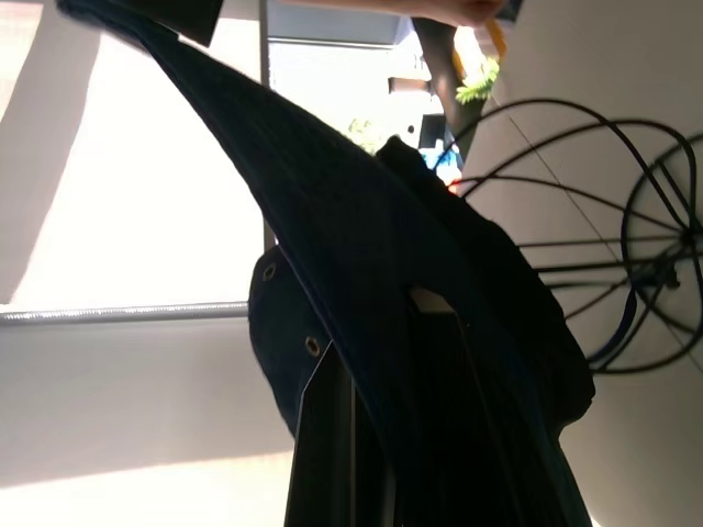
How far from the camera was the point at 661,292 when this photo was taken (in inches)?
11.77

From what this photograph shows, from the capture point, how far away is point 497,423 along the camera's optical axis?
0.209 ft

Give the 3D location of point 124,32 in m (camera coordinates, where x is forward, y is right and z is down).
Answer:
(0.088, -0.047, -0.048)

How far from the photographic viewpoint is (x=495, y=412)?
65 mm

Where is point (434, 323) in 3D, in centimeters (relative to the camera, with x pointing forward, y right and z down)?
(7.7, 1.5, 1.0)

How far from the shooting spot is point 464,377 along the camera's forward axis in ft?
0.22

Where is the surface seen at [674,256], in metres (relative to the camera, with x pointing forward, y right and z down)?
(0.286, 0.216, -0.006)

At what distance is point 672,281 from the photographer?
29.1 cm

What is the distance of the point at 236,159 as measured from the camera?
75mm

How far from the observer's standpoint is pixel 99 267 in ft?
3.08

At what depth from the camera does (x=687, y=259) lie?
0.28 m

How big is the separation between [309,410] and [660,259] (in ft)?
1.06

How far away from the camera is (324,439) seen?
61 millimetres
